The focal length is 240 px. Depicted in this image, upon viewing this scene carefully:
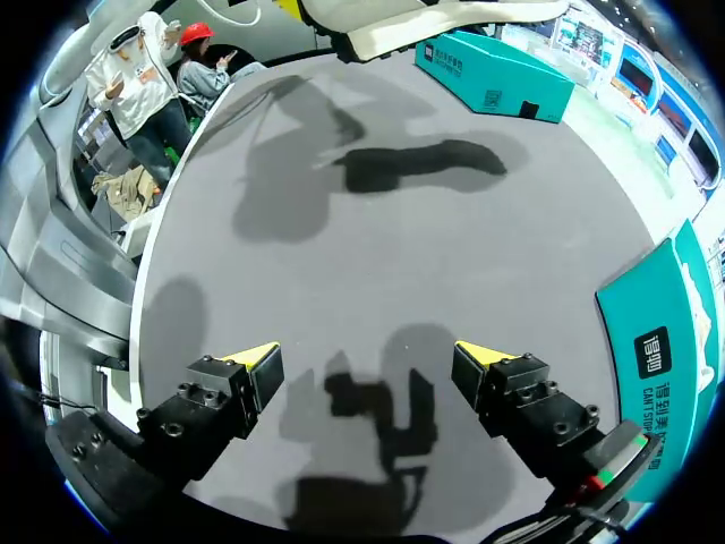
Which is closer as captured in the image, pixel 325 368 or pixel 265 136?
pixel 325 368

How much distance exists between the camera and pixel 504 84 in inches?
12.67

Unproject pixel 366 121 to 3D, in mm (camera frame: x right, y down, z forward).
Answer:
(-3, -243, 371)

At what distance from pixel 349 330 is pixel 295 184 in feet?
0.681

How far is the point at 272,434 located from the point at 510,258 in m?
0.305

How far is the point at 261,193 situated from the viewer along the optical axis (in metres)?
0.302

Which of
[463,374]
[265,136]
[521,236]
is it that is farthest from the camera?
[265,136]

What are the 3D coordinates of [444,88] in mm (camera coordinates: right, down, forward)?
(184, -414, 450)

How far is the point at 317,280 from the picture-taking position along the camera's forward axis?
237mm

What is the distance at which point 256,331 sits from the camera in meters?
0.215

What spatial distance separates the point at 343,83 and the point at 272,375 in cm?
62.5

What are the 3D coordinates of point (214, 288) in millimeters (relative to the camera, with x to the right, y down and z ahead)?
(-179, 32, 238)

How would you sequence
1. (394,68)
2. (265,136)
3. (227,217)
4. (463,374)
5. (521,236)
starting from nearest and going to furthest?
(463,374)
(521,236)
(227,217)
(265,136)
(394,68)

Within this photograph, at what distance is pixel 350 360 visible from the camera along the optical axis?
0.200 meters

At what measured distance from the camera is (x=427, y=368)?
0.192 metres

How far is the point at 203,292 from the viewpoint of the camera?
0.236 metres

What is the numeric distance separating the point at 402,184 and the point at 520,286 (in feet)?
0.616

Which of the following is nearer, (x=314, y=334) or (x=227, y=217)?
(x=314, y=334)

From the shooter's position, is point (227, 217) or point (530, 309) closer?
point (530, 309)

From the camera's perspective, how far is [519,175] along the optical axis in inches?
11.83

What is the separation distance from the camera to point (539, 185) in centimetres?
29.1

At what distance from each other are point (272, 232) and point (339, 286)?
0.109 metres

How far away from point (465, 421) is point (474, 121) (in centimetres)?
47.1
